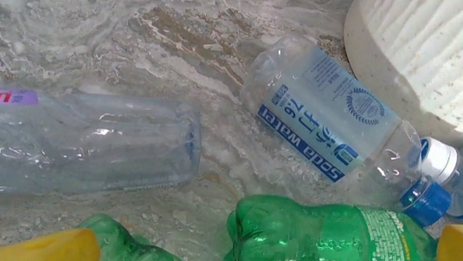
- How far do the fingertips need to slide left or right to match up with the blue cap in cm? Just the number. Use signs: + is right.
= 10.8
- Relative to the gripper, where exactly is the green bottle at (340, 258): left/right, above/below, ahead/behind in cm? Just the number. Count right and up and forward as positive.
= (3.9, -6.7, 5.7)
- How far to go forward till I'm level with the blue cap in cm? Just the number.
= 11.0
